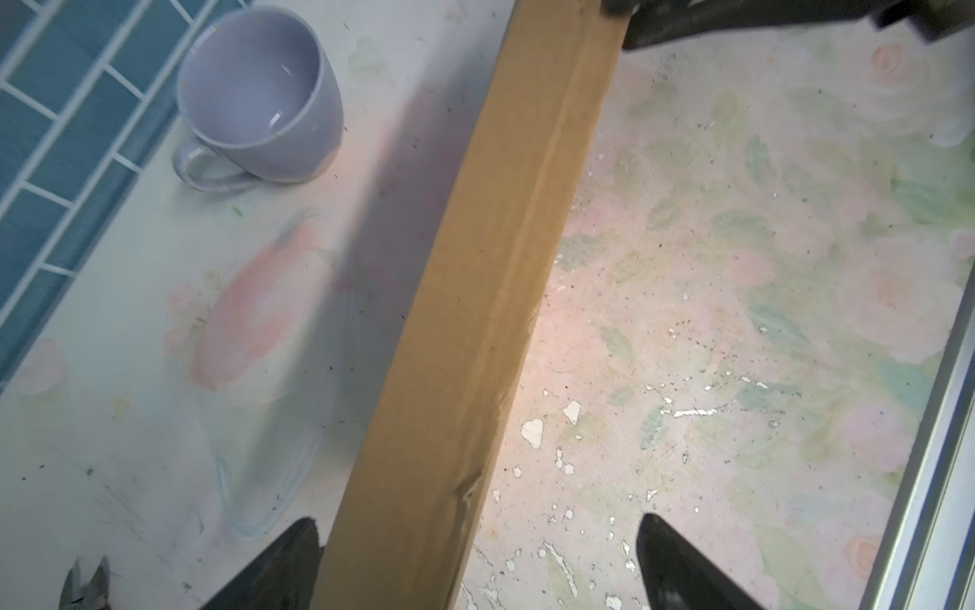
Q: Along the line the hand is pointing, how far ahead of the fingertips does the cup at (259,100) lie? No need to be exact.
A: 29 centimeters
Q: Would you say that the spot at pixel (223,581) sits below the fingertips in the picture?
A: yes
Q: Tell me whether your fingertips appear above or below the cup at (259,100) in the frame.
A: below
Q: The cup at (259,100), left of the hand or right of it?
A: left
